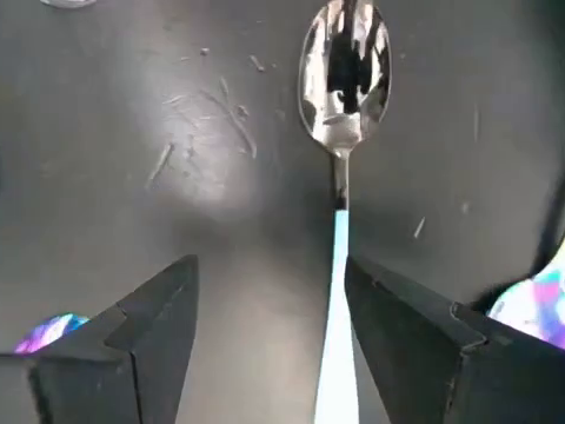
(1) To tow the shiny spoon at <536, 306> farther from the silver spoon at <345, 65>, which way should the robot drag it, right or left?
Solution: right
(2) Which way could the silver spoon at <345, 65> slide in the image and risk hitting the shiny spoon at <536, 306>, right or left?
Solution: right
